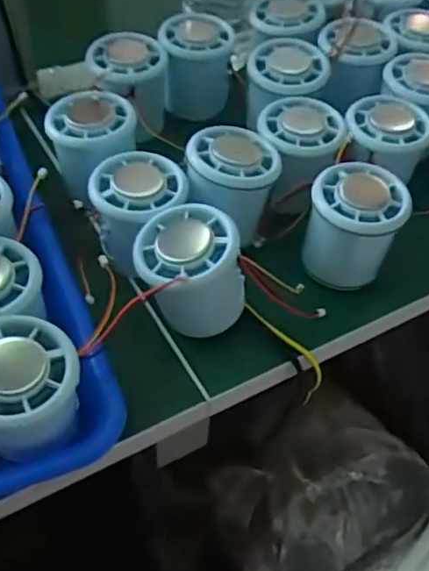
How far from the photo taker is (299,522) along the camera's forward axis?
0.452m

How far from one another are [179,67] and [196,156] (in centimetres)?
12.3

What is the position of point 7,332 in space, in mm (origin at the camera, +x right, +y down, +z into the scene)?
(-96, 22, 270)

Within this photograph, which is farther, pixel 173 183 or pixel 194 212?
pixel 173 183

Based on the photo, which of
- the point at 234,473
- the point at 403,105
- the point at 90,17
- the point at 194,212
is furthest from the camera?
the point at 90,17

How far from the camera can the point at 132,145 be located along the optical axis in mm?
388

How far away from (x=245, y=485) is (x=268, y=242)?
23.1cm

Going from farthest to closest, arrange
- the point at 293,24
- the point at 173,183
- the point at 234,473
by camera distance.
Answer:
the point at 234,473, the point at 293,24, the point at 173,183

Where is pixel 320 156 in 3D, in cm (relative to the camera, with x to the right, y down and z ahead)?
(6.6, -7.9, 38.2)

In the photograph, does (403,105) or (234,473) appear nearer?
(403,105)

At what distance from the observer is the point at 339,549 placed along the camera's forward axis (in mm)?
432

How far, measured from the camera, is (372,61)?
1.468 feet

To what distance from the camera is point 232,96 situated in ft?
1.695

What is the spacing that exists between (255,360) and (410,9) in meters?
0.330

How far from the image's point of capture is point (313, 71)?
432 mm

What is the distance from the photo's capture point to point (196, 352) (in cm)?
34.3

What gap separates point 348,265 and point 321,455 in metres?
0.201

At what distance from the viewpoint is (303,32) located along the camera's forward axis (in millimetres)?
458

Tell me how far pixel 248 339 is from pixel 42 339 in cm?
12.8

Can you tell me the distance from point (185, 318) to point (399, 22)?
1.002 feet

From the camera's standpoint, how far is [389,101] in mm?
421

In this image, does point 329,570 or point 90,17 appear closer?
point 329,570

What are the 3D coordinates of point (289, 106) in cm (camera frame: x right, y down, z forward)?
(4.9, -11.7, 41.0)
